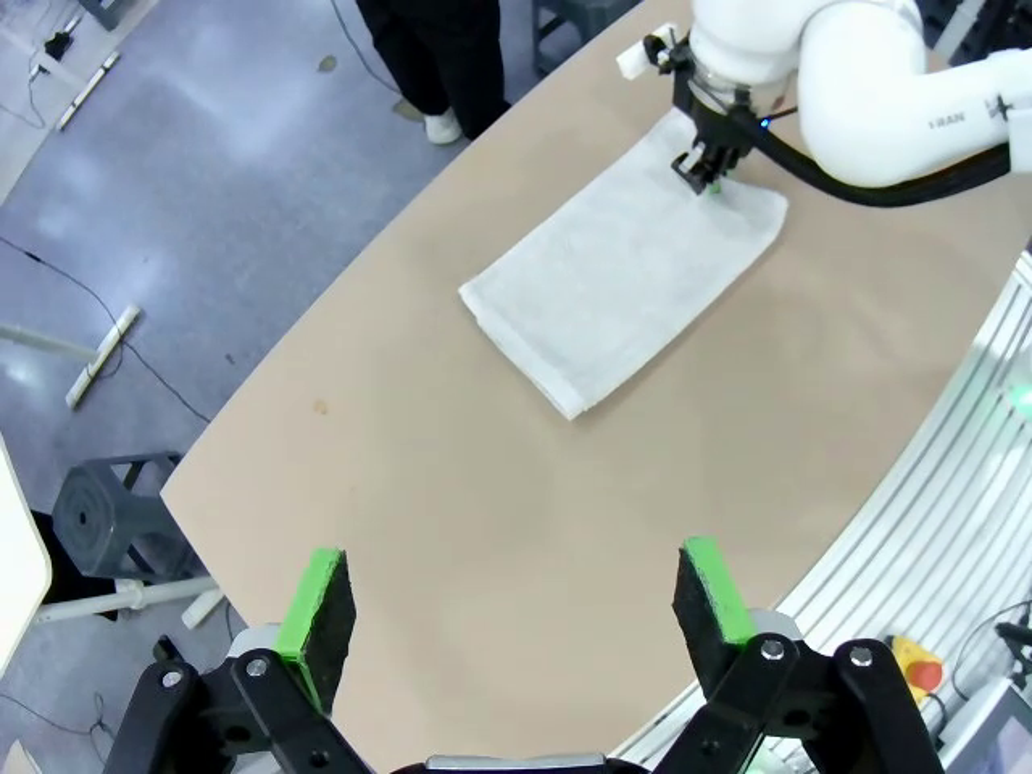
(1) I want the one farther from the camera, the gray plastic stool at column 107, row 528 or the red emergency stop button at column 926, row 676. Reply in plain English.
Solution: The gray plastic stool, I'd say.
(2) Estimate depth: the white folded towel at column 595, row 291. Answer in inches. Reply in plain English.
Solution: 24.1 in, roughly.
